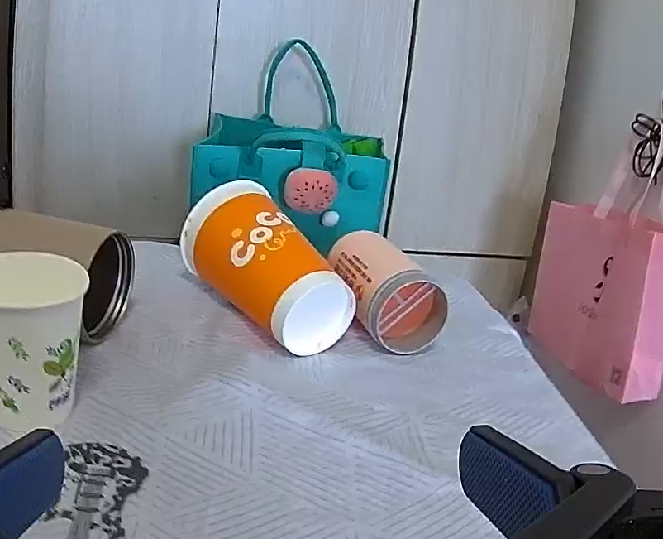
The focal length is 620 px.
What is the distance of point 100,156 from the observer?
1.000m

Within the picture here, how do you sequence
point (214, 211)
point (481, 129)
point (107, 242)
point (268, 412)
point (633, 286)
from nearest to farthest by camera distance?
point (268, 412) → point (107, 242) → point (214, 211) → point (633, 286) → point (481, 129)

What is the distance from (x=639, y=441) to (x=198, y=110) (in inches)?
35.77

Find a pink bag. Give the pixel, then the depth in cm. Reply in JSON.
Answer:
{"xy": [604, 289], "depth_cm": 92.2}

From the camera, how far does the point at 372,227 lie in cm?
95.3

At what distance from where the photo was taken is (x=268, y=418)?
33.6 centimetres

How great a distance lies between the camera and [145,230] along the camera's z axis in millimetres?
1067

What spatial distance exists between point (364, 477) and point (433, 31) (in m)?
0.939

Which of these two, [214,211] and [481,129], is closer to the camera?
[214,211]

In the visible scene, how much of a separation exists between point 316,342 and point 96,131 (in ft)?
2.449

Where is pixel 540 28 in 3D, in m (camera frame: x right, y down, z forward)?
(0.419, -0.470, 1.099)

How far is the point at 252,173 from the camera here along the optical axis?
2.874 feet

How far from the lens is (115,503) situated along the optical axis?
254 mm

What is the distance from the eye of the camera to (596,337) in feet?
3.004

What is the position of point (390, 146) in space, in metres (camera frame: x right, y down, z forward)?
(0.111, -0.226, 1.118)

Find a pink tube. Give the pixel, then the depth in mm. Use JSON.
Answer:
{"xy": [389, 293], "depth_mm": 416}

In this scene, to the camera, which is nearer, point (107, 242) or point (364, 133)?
point (107, 242)

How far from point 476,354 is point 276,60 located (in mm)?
675

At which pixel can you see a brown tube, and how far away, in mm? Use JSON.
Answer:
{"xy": [53, 234], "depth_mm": 357}

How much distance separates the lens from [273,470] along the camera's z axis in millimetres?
296
